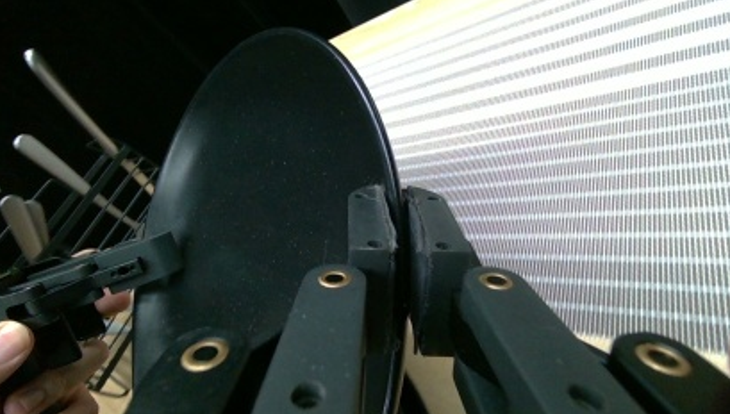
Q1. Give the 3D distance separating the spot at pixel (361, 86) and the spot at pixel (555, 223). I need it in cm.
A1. 14.4

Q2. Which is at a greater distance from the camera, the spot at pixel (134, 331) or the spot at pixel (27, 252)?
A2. spot at pixel (27, 252)

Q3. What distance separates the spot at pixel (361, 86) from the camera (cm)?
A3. 12.2

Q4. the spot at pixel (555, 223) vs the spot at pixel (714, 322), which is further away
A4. spot at pixel (555, 223)

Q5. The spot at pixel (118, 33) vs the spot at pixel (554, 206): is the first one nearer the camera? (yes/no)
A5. No.

